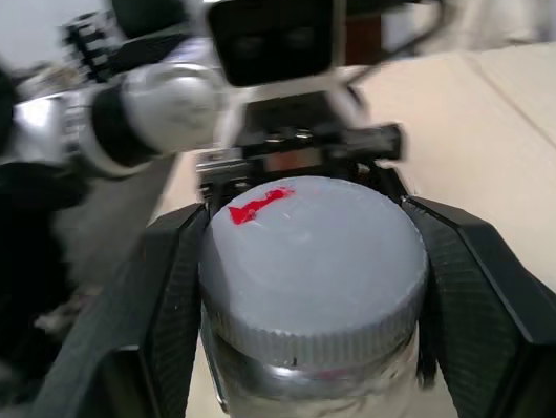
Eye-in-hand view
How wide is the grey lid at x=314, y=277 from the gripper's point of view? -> 1.7 inches
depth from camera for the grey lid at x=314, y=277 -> 3.0 inches
